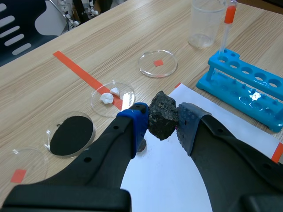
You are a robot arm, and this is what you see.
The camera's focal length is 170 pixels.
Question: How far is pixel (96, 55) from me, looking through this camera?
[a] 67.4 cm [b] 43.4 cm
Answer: b

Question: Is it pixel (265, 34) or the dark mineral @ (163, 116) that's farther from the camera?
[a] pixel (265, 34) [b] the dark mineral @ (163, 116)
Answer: a

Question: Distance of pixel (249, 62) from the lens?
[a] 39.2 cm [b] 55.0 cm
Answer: a

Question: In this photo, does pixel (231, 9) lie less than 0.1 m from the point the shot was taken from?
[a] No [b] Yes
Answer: a

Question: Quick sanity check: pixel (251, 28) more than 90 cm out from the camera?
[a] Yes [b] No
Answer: b

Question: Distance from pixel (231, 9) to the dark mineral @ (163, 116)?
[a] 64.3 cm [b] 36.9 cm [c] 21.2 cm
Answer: c

